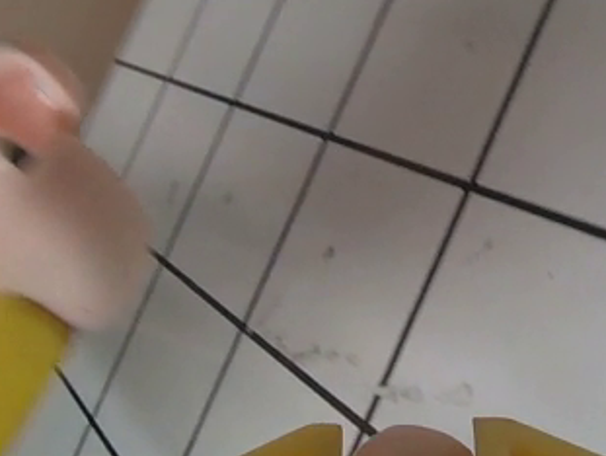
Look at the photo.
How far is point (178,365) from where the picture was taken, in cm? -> 41.2 centimetres
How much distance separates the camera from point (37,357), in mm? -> 146 millimetres
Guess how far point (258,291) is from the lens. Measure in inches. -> 14.9 inches
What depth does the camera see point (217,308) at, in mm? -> 401 millimetres
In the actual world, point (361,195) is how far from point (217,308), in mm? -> 107 millimetres
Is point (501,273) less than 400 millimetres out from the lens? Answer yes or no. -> Yes
